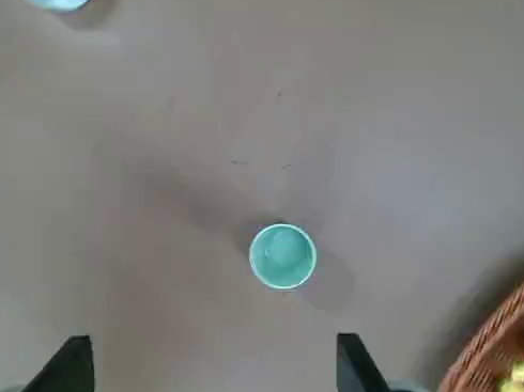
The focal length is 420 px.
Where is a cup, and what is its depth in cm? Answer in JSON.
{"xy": [280, 255], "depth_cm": 56.1}
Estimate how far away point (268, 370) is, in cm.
57.2
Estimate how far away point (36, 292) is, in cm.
65.1
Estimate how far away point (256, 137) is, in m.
0.579
